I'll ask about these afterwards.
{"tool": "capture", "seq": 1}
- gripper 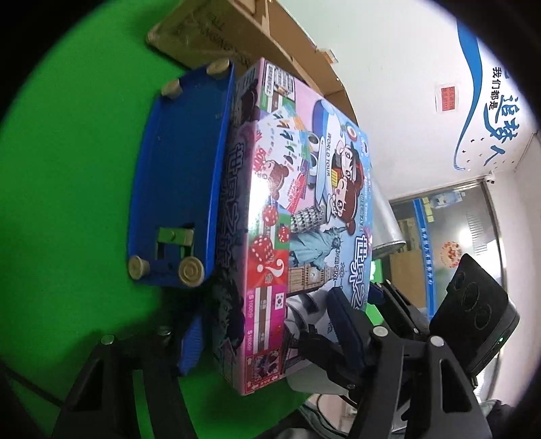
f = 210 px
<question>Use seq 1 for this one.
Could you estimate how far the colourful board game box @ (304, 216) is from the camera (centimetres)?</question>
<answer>The depth of the colourful board game box @ (304, 216) is 10.9cm.</answer>
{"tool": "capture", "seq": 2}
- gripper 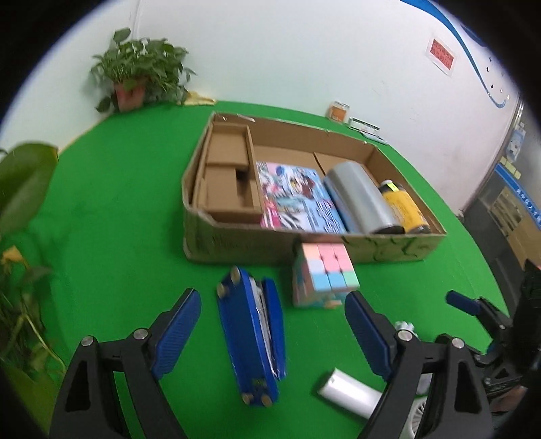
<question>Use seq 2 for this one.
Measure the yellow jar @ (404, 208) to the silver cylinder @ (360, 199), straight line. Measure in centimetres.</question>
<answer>Between the yellow jar @ (404, 208) and the silver cylinder @ (360, 199), the distance is 7.9cm.</answer>
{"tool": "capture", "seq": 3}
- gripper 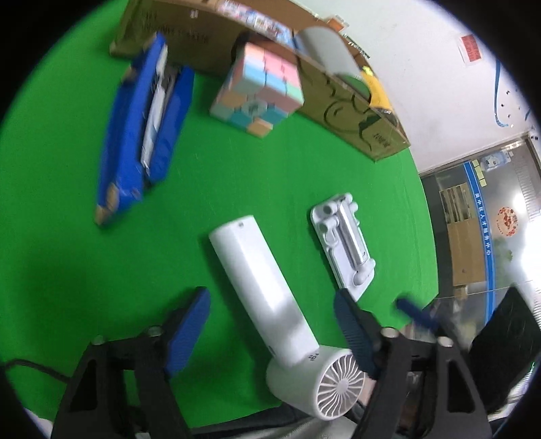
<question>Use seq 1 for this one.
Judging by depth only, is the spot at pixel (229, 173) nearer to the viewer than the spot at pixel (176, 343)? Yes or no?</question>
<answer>no</answer>
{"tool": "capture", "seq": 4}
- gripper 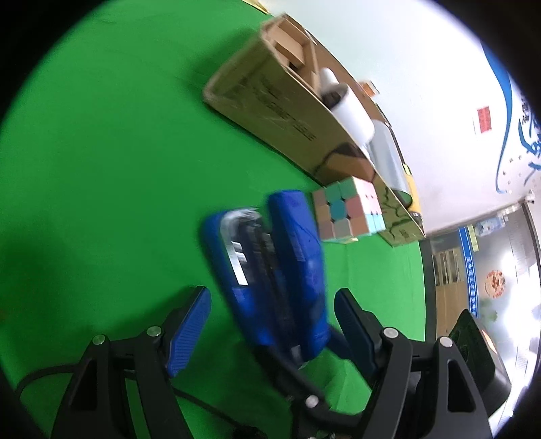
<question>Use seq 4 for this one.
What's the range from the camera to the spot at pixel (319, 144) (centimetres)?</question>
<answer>Along the camera's viewing axis, the spot at pixel (319, 144) is 18.0cm out.</answer>
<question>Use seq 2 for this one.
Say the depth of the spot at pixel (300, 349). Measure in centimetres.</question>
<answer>The picture puts the spot at pixel (300, 349) at a depth of 20.1cm.</answer>
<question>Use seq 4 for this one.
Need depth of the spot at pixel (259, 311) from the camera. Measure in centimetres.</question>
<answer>Relative to the camera, the spot at pixel (259, 311) sits at a depth of 12.4cm.</answer>
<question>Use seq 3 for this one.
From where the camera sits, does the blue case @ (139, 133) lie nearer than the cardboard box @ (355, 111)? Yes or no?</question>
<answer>yes</answer>
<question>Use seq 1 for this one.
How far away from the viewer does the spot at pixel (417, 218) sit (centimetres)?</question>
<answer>From the lens, the spot at pixel (417, 218) is about 198.0cm away.</answer>
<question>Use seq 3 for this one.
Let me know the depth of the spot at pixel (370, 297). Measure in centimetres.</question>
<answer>The distance between the lens and the spot at pixel (370, 297) is 24.1cm.</answer>
